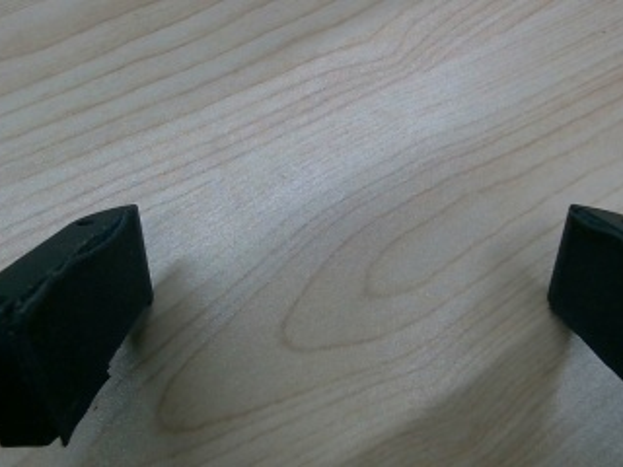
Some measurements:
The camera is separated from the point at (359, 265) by 10.1 centimetres.
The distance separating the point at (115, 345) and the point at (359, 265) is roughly 5.4 centimetres.
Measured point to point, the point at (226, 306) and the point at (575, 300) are 7.3 centimetres apart.
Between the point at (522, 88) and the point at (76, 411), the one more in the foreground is the point at (76, 411).
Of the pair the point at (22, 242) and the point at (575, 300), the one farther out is the point at (22, 242).
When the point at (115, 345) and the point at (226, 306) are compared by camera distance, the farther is the point at (226, 306).
